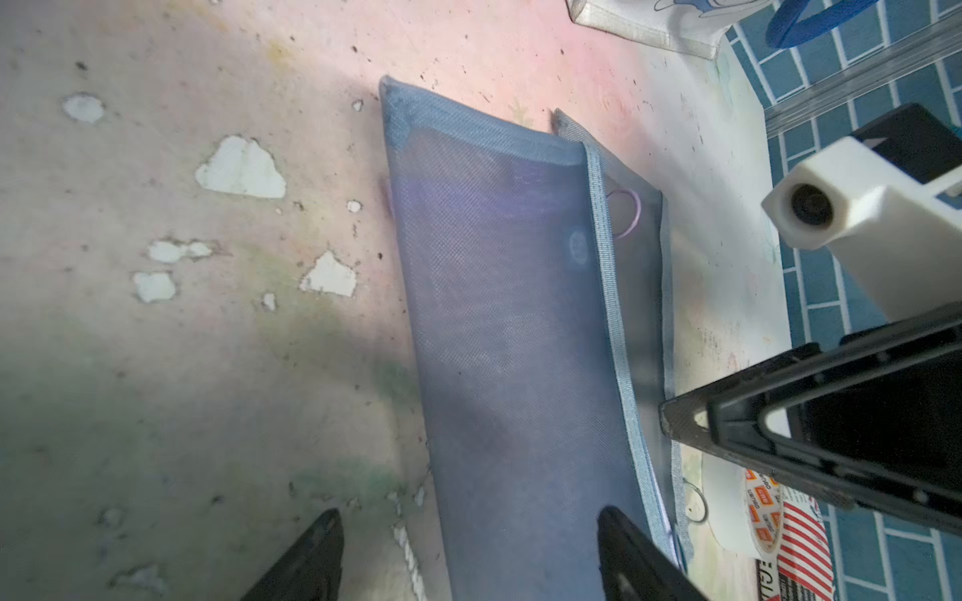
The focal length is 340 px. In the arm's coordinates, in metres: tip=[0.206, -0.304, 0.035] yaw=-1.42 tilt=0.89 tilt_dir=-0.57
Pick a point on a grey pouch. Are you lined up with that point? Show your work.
Grey pouch: pixel (640, 292)
Going straight down, the gripper lands at: (424, 490)
Offset right in the picture ≈ 0.160 m
Offset up in the picture ≈ 0.087 m
Picture right, in the arm's axes = (cos(yaw), sin(yaw)) = (cos(-1.42), sin(-1.42)) = (0.150, -0.989)
Picture up, in the arm's axes = (-sin(yaw), cos(yaw)) = (0.989, 0.150)
Move = offset right * picture right + offset up * picture up = 0.160 * (0.150, -0.989) + 0.087 * (0.989, 0.150) = (0.110, -0.145) m
New position = tip + move = (0.206, -0.304) + (0.110, -0.145) = (0.316, -0.449) m
Length of the move = sqrt(0.110^2 + (-0.145)^2) = 0.182 m
Lined up (within 0.02 m)? 0.182 >= 0.02, so no
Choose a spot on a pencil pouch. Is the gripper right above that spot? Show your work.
Pencil pouch: pixel (509, 337)
Going straight down, the gripper lands at: (424, 490)
Offset right in the picture ≈ 0.037 m
Offset up in the picture ≈ 0.051 m
Picture right, in the arm's axes = (cos(yaw), sin(yaw)) = (cos(-1.42), sin(-1.42)) = (0.150, -0.989)
Picture up, in the arm's axes = (-sin(yaw), cos(yaw)) = (0.989, 0.150)
Move = offset right * picture right + offset up * picture up = 0.037 * (0.150, -0.989) + 0.051 * (0.989, 0.150) = (0.056, -0.029) m
New position = tip + move = (0.206, -0.304) + (0.056, -0.029) = (0.262, -0.333) m
Length of the move = sqrt(0.056^2 + (-0.029)^2) = 0.063 m
Lined up (within 0.02 m)? 0.063 >= 0.02, so no
